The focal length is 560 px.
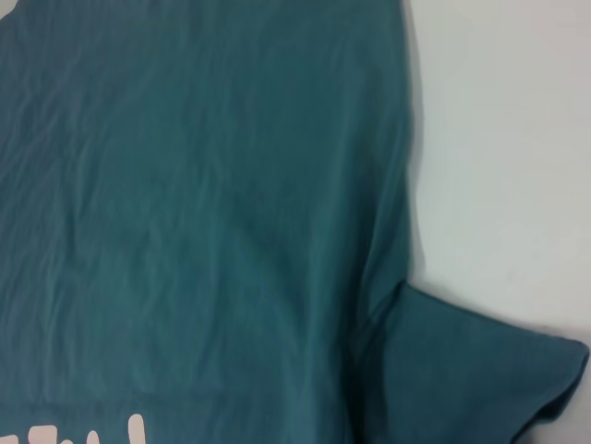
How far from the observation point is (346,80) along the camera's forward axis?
30.6 centimetres

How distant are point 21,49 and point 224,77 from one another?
325mm

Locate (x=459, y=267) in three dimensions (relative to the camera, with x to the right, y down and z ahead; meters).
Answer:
(0.066, 0.018, 0.234)

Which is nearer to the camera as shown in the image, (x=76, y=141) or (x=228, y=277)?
(x=228, y=277)

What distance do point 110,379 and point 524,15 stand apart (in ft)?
0.954

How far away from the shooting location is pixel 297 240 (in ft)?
0.942

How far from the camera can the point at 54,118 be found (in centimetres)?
48.2

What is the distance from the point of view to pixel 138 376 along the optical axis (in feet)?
1.033

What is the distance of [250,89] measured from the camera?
1.151 ft

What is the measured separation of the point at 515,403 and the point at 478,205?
3.17 inches

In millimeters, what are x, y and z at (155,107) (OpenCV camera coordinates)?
(-104, -83, 402)

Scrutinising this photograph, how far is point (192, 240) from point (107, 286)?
75mm

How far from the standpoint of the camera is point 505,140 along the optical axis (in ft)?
0.796

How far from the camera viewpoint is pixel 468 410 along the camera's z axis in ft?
0.697

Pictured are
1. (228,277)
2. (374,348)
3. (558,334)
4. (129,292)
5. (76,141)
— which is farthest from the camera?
(76,141)

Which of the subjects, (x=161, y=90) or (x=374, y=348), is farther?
(x=161, y=90)

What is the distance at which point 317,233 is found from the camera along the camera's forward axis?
0.913 feet

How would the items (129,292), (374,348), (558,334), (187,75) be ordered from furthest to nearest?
(187,75) > (129,292) > (374,348) > (558,334)

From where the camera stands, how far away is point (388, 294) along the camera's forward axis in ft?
0.804

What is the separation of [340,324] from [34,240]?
28.5cm

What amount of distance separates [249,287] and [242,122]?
0.358ft

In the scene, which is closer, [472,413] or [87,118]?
[472,413]

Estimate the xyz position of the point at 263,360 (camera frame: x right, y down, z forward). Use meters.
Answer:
(-0.018, 0.066, 0.271)
